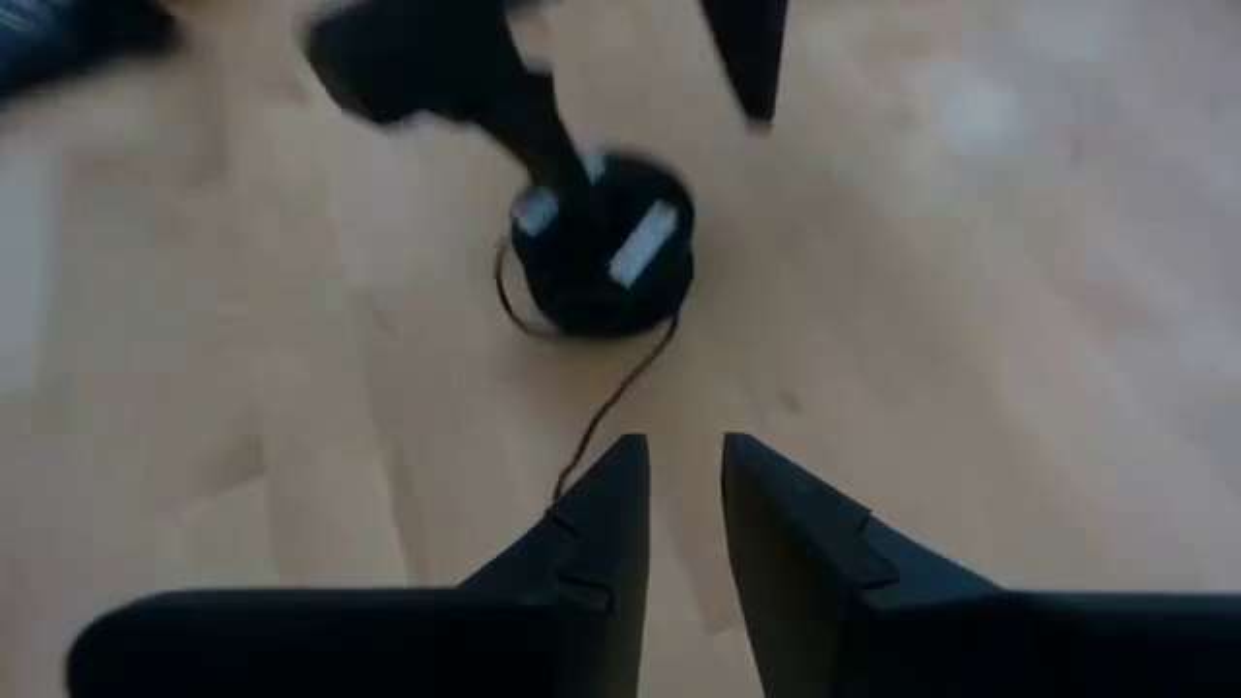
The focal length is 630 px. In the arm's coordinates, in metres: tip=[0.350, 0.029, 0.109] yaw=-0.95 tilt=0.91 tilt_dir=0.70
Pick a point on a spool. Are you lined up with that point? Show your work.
Spool: pixel (604, 241)
Spot straight below the gripper: (691, 586)
Error right in the image ~ -0.026 m
Error up in the image ~ 0.113 m
Image right, in the arm's axes = (cos(yaw), sin(yaw)) = (cos(-0.95), sin(-0.95)) = (0.582, -0.813)
Image up, in the arm's axes = (-sin(yaw), cos(yaw)) = (0.813, 0.582)
Move = error right * image right + error up * image up = -0.026 * (0.582, -0.813) + 0.113 * (0.813, 0.582) = (0.077, 0.087) m
Goal = tip + move = (0.350, 0.029) + (0.077, 0.087) = (0.427, 0.116) m
Length of the move = sqrt(0.077**2 + 0.087**2) = 0.116 m
Lined up (within 0.02 m)? 0.116 >= 0.02, so no
